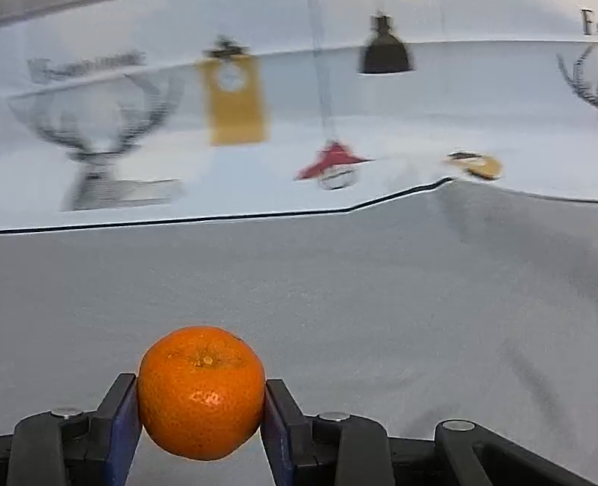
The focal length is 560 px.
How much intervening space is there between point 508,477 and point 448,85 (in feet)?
1.796

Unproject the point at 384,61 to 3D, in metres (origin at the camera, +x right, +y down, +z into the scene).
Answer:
(0.094, -0.189, 0.567)

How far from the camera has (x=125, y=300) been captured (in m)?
0.414

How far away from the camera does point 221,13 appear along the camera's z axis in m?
0.549

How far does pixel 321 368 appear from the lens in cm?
35.1

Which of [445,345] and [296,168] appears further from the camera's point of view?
[296,168]

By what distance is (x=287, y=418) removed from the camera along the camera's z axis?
0.363 feet

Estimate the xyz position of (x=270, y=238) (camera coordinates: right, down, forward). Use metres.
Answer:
(-0.024, -0.004, 0.473)

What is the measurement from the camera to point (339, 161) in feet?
1.819

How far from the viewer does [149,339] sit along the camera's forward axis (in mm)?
378

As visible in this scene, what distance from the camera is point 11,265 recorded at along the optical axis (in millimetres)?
451

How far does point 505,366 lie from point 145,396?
0.921 ft

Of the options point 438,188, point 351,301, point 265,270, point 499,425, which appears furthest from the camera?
point 438,188

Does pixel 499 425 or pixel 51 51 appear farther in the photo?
pixel 51 51

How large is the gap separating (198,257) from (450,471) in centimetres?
39.0

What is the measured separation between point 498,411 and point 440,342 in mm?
67

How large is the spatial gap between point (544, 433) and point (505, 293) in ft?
0.406

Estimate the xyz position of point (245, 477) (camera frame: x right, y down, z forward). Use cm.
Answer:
(-2.6, 12.8, 28.7)

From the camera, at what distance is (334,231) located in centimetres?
47.3

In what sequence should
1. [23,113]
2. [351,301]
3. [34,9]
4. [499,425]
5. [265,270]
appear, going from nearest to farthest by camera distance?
[499,425] < [351,301] < [265,270] < [34,9] < [23,113]

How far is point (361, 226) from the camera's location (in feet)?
1.555

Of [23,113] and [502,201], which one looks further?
[23,113]

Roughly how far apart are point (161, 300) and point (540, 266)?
0.974ft
